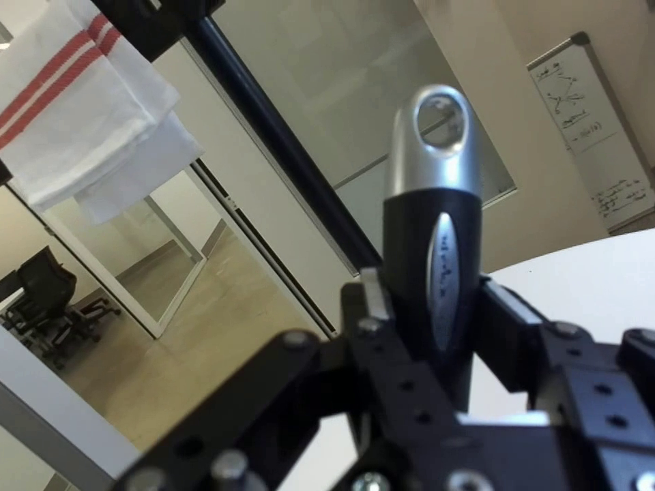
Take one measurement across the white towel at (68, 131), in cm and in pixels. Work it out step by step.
Physical size ≈ 16.5 cm
Endpoints: (14, 183), (145, 59)
Size in pixels = √((145 - 14)² + (183 - 59)²) = 180 px
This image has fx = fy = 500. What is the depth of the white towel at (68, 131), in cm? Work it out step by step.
Depth = focal length × physical size / size in pixels = 500 × 16.5 / 180 = 45.8 cm
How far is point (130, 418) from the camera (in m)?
2.715
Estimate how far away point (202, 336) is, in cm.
304.6
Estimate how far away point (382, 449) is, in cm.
9.0
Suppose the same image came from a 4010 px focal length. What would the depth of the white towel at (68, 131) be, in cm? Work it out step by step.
Depth = focal length × physical size / size in pixels = 4010 × 16.5 / 180 = 367.6 cm
